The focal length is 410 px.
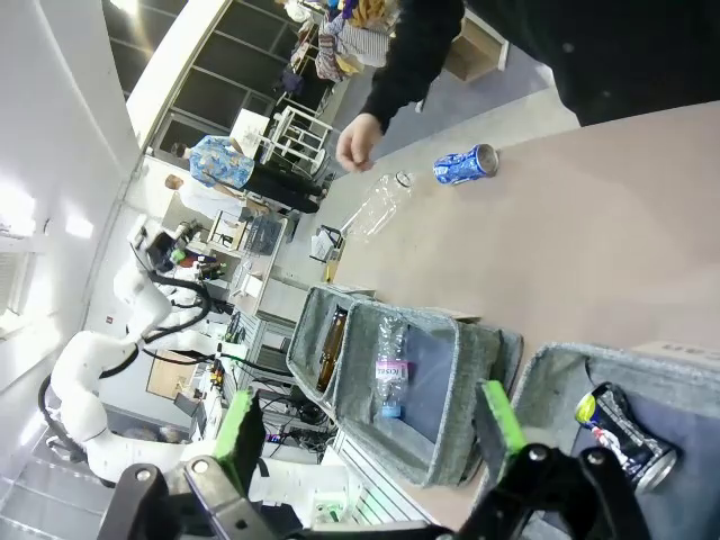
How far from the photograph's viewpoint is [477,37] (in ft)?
7.116

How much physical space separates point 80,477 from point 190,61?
19.005 feet

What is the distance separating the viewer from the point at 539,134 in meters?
1.798

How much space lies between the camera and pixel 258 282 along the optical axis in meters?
2.244

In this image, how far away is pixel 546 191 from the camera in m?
0.534

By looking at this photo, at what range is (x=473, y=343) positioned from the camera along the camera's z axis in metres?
0.456

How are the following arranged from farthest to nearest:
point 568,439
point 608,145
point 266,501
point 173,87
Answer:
point 173,87 → point 266,501 → point 608,145 → point 568,439

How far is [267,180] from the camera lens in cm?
433.3

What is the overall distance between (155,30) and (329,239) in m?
4.370

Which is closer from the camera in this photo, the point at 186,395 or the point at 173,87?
the point at 186,395

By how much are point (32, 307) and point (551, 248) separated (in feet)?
13.318

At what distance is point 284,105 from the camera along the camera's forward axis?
231.24 inches

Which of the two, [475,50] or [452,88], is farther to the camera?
[452,88]

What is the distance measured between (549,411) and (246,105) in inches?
255.19

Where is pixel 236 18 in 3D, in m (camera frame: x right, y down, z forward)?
(-2.009, -4.190, 5.430)

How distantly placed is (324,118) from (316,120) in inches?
21.16

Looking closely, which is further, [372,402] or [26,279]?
[26,279]

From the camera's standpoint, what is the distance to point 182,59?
16.172ft

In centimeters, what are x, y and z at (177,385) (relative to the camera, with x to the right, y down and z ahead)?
(-155.5, 90.7, 312.0)

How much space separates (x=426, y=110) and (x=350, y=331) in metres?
2.741

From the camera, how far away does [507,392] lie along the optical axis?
484 millimetres

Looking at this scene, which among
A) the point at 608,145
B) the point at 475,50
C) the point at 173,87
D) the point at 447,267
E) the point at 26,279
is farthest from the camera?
the point at 173,87

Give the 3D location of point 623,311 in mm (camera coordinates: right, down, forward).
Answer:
(284, 36, 376)
